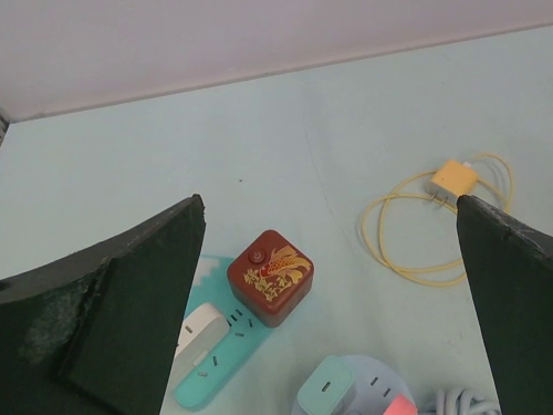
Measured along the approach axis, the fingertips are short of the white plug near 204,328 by 2.6 cm.
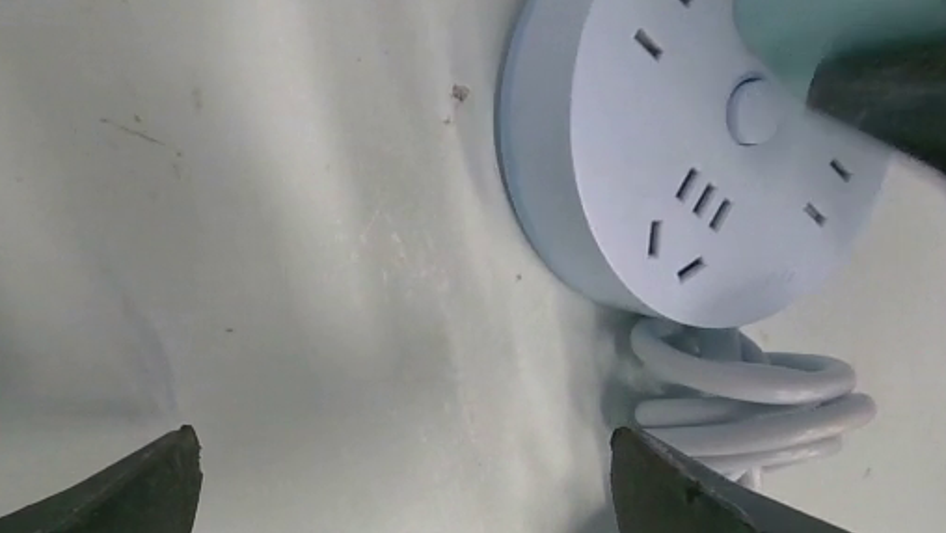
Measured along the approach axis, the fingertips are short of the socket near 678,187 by 5.3 cm.
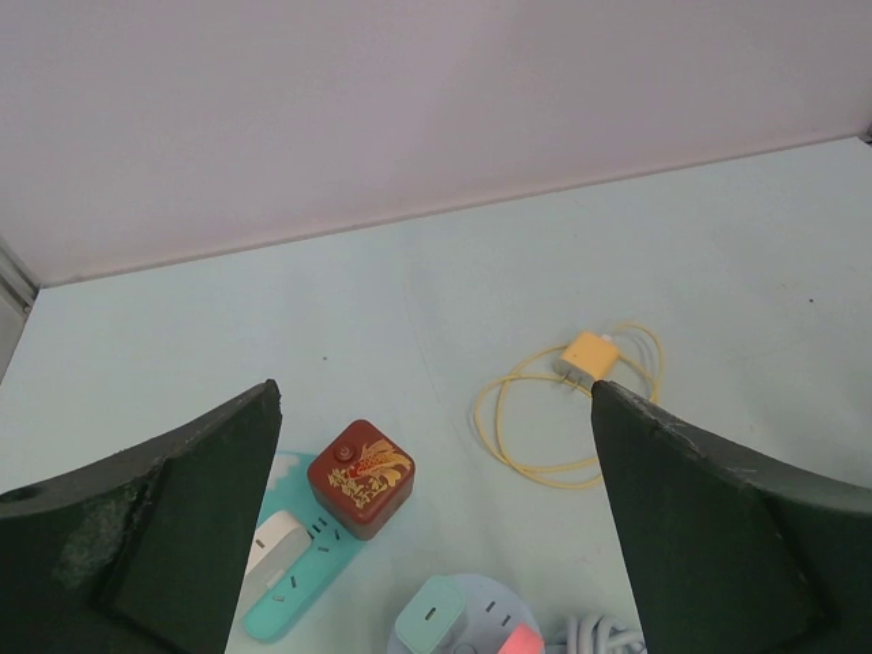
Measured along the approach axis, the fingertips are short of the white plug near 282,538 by 2.8 cm.
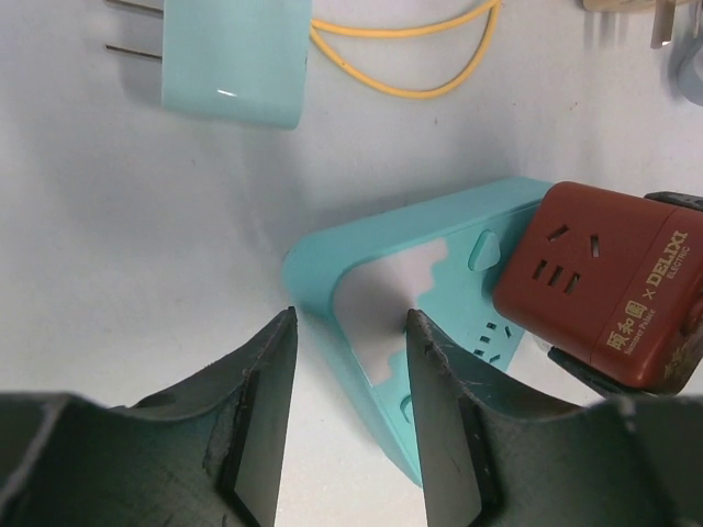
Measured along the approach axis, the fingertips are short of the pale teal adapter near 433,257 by 1.4 cm.
